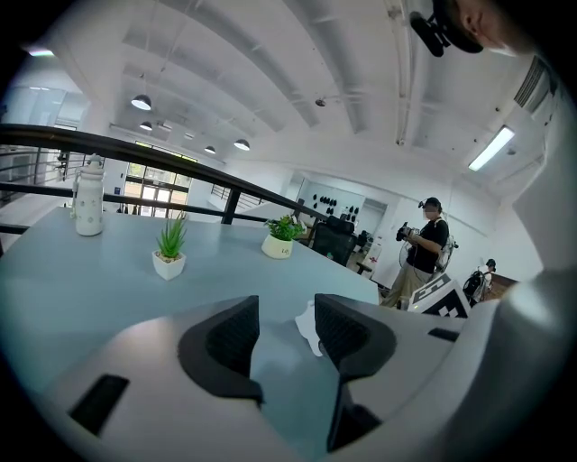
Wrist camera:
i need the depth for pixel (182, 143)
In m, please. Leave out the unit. 4.18
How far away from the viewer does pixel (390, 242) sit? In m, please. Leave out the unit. 2.93
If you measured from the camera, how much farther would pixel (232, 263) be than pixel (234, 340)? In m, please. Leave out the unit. 0.32
